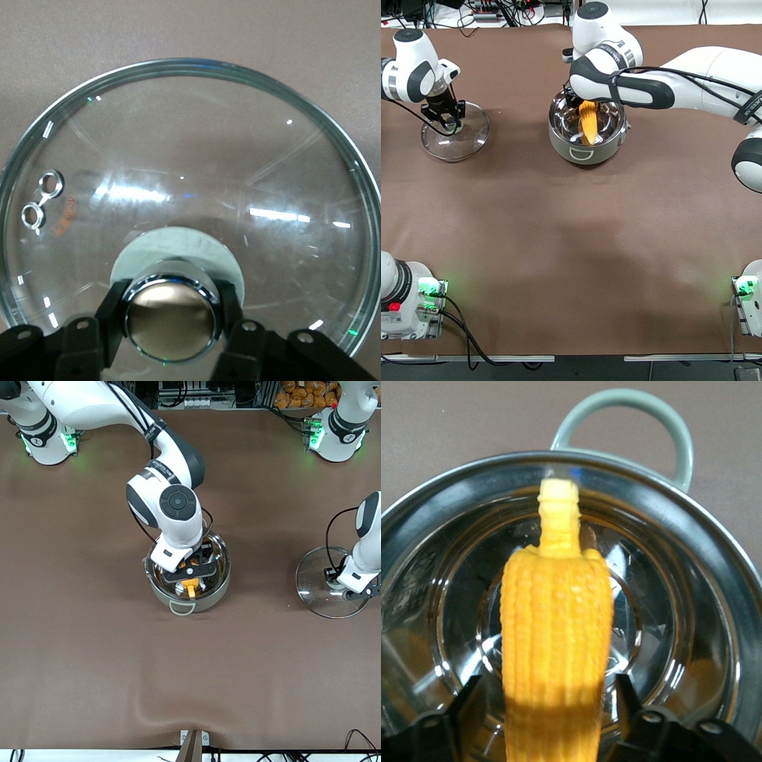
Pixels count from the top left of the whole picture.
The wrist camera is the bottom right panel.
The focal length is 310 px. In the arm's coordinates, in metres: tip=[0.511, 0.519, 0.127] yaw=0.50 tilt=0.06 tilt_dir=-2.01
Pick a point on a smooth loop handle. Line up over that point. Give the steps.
Smooth loop handle: at (625, 425)
Going straight down, the gripper lands at: (550, 684)
Offset right in the picture ≈ 0.053 m
Offset up in the picture ≈ 0.167 m
Picture right, in the arm's axes = (cos(yaw), sin(yaw)) = (cos(0.50), sin(0.50)) = (0.878, 0.479)
Picture up, in the arm's axes = (-sin(yaw), cos(yaw)) = (-0.479, 0.878)
Move = offset right · picture right + offset up · picture up = 0.053 · (0.878, 0.479) + 0.167 · (-0.479, 0.878) = (-0.033, 0.172) m
Goal = tip + move = (0.511, 0.519) + (-0.033, 0.172) = (0.478, 0.691) m
Distance to move = √((-0.033)² + 0.172²) = 0.175 m
Lined up already (within 0.02 m)? 0.175 ≥ 0.02, so no
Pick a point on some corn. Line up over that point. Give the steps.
Corn: at (555, 644)
Going straight down, the gripper lands at: (550, 684)
Offset right in the picture ≈ 0.004 m
Offset up in the picture ≈ 0.028 m
Picture right, in the arm's axes = (cos(yaw), sin(yaw)) = (cos(0.50), sin(0.50)) = (0.878, 0.479)
Picture up, in the arm's axes = (-sin(yaw), cos(yaw)) = (-0.479, 0.878)
Move = offset right · picture right + offset up · picture up = 0.004 · (0.878, 0.479) + 0.028 · (-0.479, 0.878) = (-0.010, 0.027) m
Goal = tip + move = (0.511, 0.519) + (-0.010, 0.027) = (0.501, 0.546) m
Distance to move = √((-0.010)² + 0.027²) = 0.029 m
Lined up already (within 0.02 m)? 0.029 ≥ 0.02, so no
